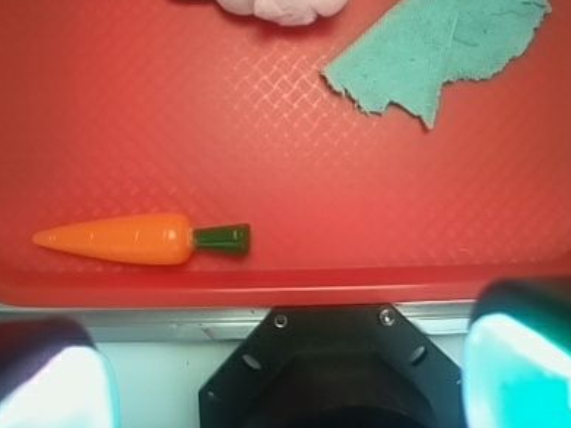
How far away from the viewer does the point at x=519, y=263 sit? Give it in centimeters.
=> 28.7 cm.
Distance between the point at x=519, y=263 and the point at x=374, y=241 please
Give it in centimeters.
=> About 9.0 cm, straight-line.
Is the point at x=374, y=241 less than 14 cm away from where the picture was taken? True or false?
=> false
